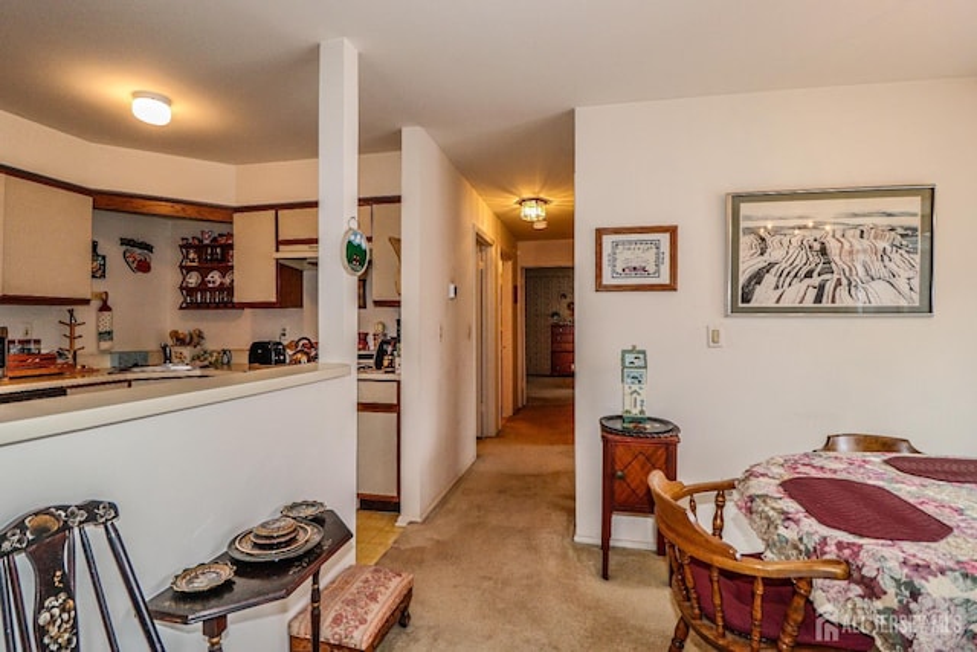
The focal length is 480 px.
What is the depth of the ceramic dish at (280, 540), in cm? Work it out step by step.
Endpoints: (226, 551), (323, 530)
Actual size ≈ 26.8 cm
Size in the image = √((323 − 226)² + (551 − 530)²) = 99 px
Depth = focal length × actual size ÷ size in the image = 480 × 26.8 ÷ 99 = 129.9 cm
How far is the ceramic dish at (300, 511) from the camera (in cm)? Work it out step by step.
Endpoints: (280, 509), (325, 509)
Actual size ≈ 14.5 cm
Size in the image = 325 − 280 = 45 px
Depth = focal length × actual size ÷ size in the image = 480 × 14.5 ÷ 45 = 154.7 cm
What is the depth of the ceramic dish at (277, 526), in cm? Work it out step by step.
Endpoints: (252, 533), (297, 523)
Actual size ≈ 13.2 cm
Size in the image = √((297 − 252)² + (533 − 523)²) = 46 px
Depth = focal length × actual size ÷ size in the image = 480 × 13.2 ÷ 46 = 137.7 cm
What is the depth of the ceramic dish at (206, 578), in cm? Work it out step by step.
Endpoints: (170, 584), (234, 571)
Actual size ≈ 15.8 cm
Size in the image = √((234 − 170)² + (584 − 571)²) = 65 px
Depth = focal length × actual size ÷ size in the image = 480 × 15.8 ÷ 65 = 116.7 cm
